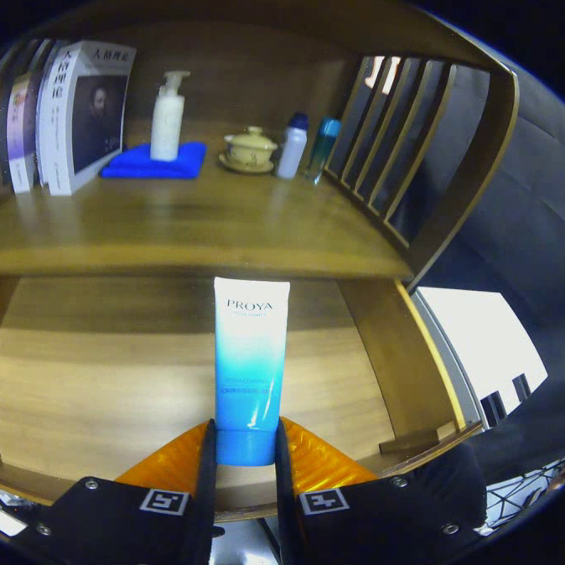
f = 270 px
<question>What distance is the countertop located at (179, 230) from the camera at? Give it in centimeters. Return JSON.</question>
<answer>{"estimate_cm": 25.1}</answer>
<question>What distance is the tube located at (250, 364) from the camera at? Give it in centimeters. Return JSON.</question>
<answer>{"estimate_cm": 12.5}</answer>
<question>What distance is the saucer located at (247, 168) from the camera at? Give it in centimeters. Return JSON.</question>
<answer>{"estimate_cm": 36.1}</answer>
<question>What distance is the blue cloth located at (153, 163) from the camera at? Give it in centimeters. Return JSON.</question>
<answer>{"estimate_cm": 31.4}</answer>
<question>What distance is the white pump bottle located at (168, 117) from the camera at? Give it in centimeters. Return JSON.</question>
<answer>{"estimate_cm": 28.4}</answer>
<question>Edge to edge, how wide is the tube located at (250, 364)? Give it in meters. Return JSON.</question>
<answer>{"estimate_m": 0.032}</answer>
